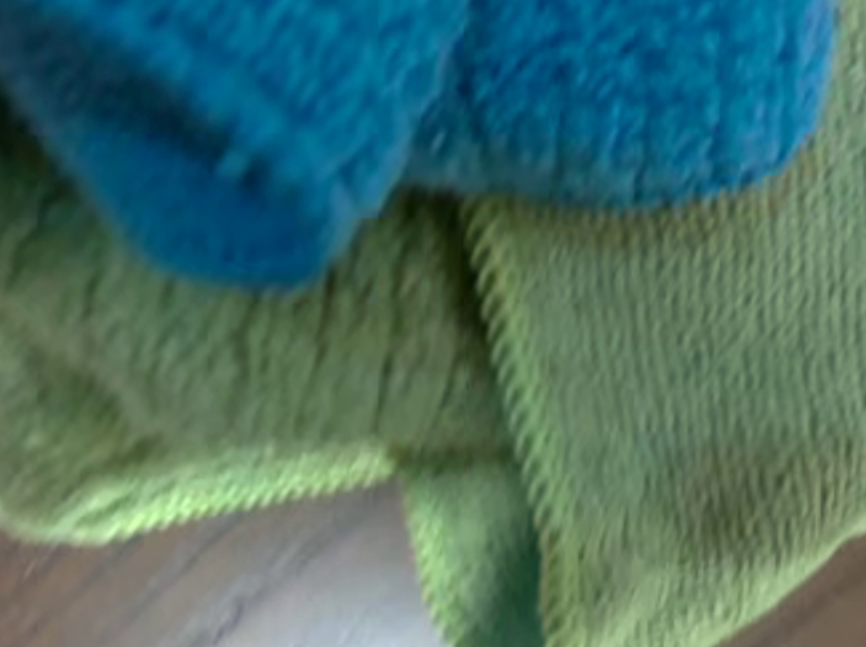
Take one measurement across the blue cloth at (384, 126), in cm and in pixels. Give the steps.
Real size ≈ 7.6 cm
Opposite edges: (33, 126), (811, 126)
Size in the image = 811 - 33 = 778 px
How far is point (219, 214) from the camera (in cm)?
7.0
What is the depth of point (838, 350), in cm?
11.2
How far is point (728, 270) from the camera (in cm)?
10.5
